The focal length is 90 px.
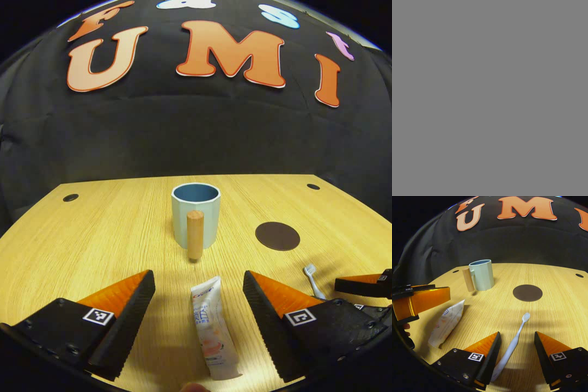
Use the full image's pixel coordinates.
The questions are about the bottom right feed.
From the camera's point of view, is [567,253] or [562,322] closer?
[562,322]

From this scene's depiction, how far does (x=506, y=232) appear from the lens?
1.282 ft

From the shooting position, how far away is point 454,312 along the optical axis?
0.602ft

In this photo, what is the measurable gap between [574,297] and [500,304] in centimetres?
22.0

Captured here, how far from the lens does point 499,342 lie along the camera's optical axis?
119mm

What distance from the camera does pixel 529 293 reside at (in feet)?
0.741

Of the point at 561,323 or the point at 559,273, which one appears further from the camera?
the point at 559,273

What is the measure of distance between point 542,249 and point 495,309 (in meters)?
0.459

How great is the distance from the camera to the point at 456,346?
13.7cm

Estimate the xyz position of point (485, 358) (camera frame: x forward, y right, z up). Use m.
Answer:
(0.068, -0.012, -0.076)

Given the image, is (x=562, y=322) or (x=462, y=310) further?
(x=462, y=310)

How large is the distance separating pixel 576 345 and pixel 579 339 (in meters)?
0.018

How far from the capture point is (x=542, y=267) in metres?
0.384

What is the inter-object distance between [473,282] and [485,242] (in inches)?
16.07

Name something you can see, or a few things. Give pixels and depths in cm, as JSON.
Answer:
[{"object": "toothpaste", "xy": [446, 323], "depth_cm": 15.7}, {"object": "cup", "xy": [482, 275], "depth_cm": 25.3}, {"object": "coaster", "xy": [528, 292], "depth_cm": 22.9}, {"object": "toothbrush", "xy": [512, 344], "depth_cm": 11.6}]

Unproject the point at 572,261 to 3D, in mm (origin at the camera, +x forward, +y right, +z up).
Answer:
(308, 464, 238)

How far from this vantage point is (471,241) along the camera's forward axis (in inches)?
20.55

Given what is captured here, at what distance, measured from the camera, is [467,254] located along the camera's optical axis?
0.588m
